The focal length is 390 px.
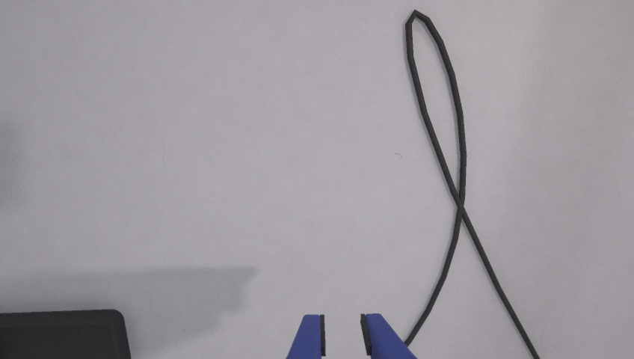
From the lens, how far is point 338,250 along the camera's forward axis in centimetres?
24.5

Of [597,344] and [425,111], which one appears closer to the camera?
[425,111]

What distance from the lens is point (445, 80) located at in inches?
8.67

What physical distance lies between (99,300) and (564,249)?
0.979 ft

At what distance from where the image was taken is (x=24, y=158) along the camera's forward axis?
0.230 metres

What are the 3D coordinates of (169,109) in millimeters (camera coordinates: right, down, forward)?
(-85, -40, 224)

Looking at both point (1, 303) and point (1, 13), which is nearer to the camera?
point (1, 13)

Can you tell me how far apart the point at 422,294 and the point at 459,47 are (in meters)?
0.152

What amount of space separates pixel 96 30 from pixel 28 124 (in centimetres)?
6.9

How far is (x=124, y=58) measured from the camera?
0.711 ft

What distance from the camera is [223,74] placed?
219mm

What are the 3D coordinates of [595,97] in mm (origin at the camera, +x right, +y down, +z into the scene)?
(159, -47, 223)

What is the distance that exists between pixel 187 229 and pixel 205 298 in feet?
0.157

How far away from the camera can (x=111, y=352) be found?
0.259 meters

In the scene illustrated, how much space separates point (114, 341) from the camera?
247 mm

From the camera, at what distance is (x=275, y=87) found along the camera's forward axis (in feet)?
0.725
